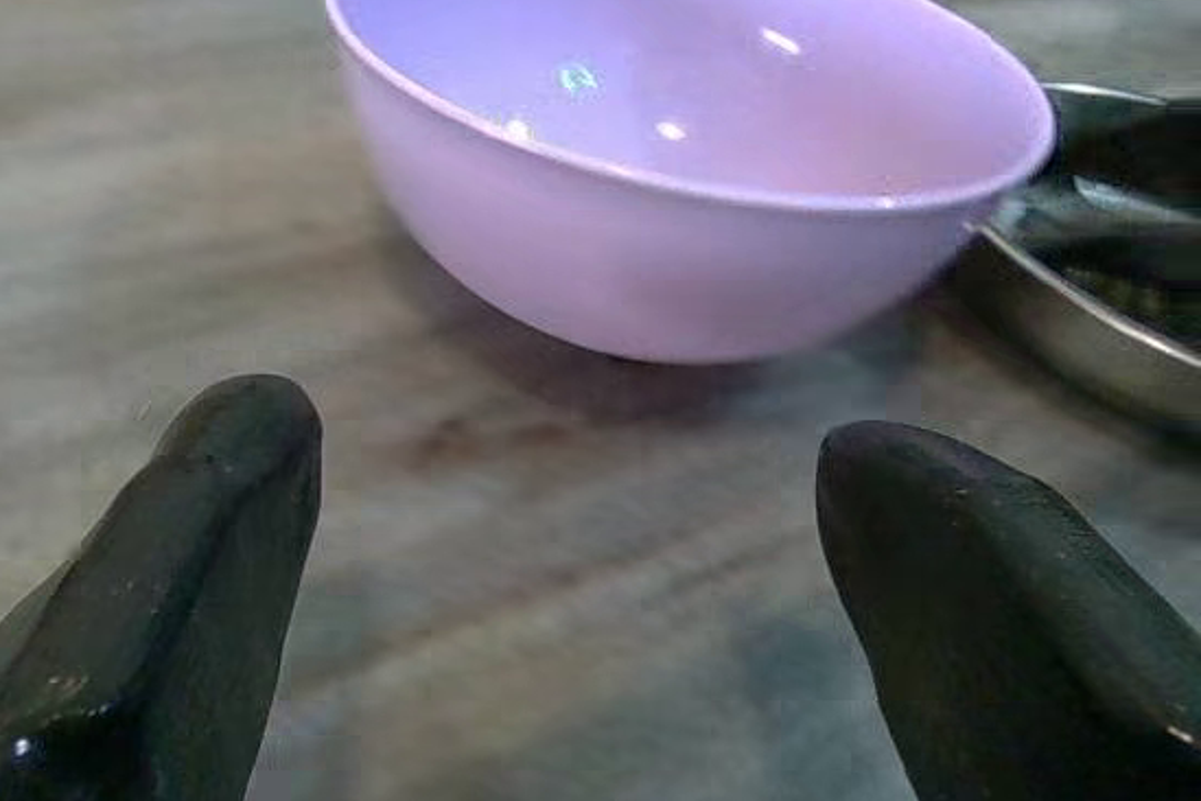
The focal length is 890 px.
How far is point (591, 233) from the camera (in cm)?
13.5
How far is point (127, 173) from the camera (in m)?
0.222
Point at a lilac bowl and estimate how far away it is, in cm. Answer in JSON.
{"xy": [688, 143], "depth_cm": 23.2}
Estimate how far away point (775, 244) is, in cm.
13.2
